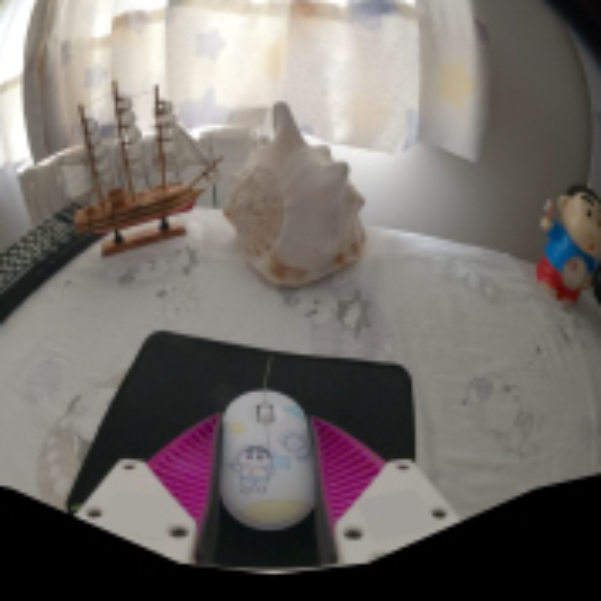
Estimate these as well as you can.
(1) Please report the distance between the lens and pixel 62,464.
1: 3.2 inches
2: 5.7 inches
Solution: 2
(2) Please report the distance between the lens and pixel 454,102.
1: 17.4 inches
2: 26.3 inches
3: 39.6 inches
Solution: 1
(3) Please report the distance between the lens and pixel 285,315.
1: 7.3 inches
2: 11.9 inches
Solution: 2
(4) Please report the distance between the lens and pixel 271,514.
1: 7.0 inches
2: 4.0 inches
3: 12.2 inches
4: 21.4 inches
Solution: 2
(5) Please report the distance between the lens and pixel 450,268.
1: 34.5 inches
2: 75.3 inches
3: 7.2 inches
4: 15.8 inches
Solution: 4
